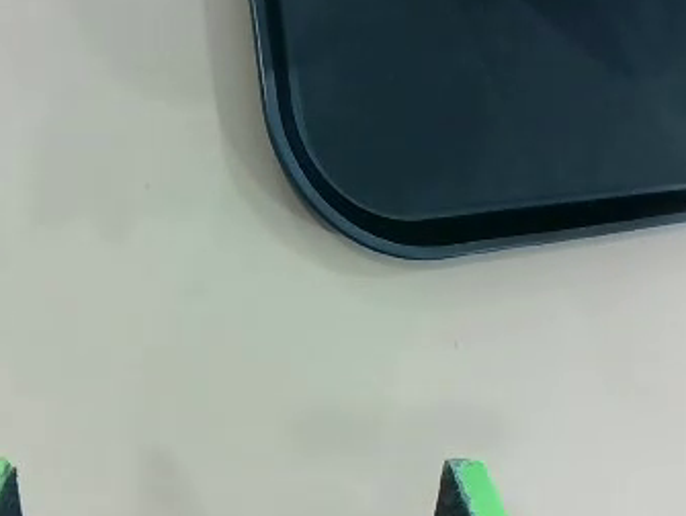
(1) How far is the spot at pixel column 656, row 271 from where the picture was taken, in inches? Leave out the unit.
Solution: 13.0
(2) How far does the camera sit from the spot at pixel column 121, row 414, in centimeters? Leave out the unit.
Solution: 24.5
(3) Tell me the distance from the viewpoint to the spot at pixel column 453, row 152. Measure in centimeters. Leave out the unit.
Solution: 28.4
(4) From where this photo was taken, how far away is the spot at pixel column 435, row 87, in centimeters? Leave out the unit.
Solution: 28.1
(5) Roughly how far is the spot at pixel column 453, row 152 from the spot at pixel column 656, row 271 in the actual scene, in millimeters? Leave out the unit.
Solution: 125
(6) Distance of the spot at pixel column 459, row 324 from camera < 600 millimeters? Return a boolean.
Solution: true
